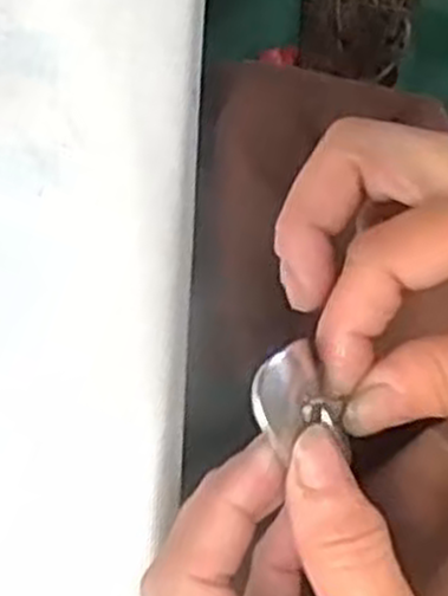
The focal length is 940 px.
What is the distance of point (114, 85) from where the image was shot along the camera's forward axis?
0.34 m

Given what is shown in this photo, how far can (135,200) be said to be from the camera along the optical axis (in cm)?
33.4

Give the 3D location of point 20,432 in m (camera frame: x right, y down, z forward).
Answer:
(-0.069, 0.045, 0.316)

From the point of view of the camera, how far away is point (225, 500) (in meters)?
0.22

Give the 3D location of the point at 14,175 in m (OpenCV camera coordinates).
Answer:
(-0.076, -0.044, 0.334)

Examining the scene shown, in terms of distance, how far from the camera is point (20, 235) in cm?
32.9

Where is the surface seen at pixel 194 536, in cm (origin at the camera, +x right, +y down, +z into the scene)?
(-0.7, 5.3, 21.2)

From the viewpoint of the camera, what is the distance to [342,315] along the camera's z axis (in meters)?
0.23

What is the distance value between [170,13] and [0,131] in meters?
0.08

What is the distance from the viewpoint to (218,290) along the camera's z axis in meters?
0.50

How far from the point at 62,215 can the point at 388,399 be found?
14.7 centimetres

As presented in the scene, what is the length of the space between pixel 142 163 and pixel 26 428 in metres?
0.10

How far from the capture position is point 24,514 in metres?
0.31

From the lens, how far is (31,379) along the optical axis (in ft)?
1.05

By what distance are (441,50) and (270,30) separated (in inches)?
9.07

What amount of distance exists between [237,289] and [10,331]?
199 mm

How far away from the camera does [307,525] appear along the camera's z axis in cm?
21.2
